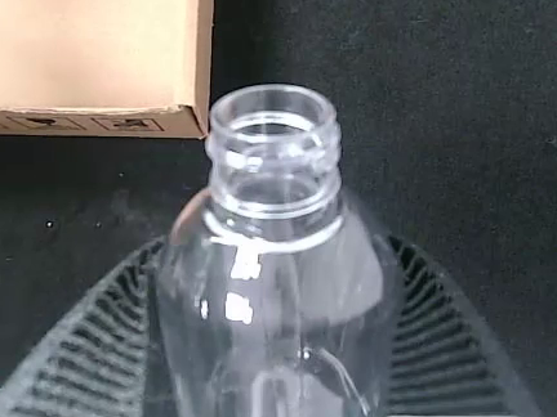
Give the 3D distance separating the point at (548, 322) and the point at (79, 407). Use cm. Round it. around 21 cm
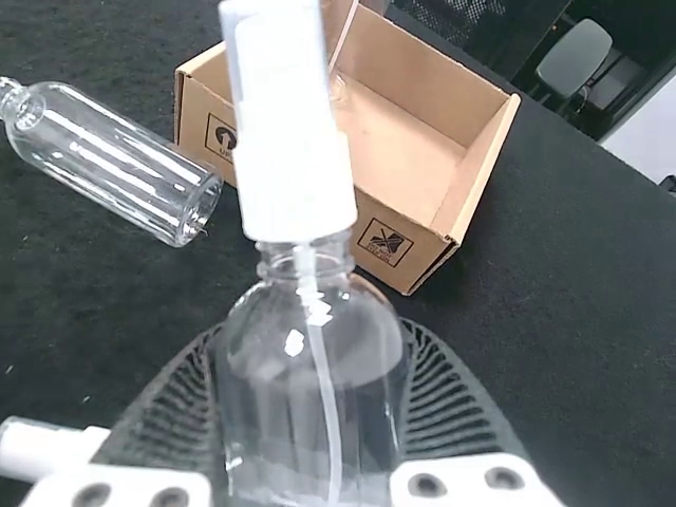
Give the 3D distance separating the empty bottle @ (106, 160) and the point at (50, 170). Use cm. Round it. around 3 cm
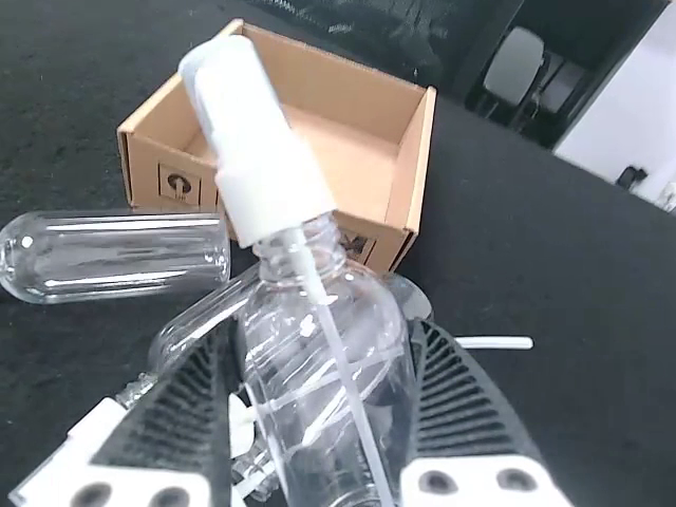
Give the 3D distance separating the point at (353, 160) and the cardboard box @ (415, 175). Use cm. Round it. around 10 cm
